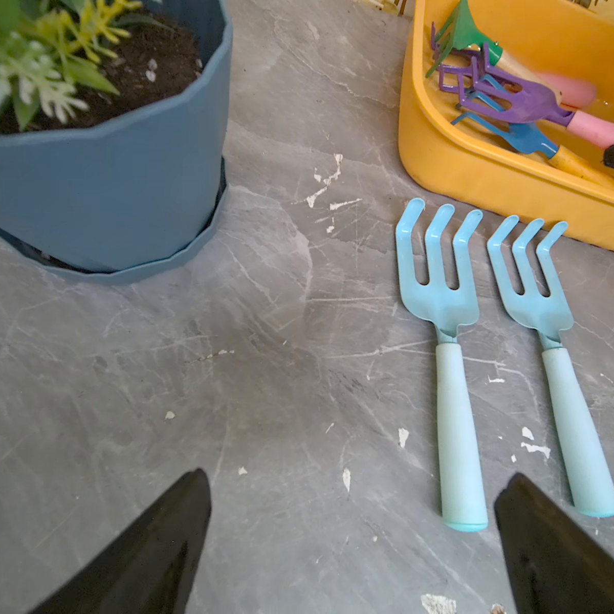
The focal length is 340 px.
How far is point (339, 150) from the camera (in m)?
0.297
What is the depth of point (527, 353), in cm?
26.9
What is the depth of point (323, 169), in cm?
28.4
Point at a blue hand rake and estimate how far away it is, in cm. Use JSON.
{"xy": [442, 305], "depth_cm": 25.8}
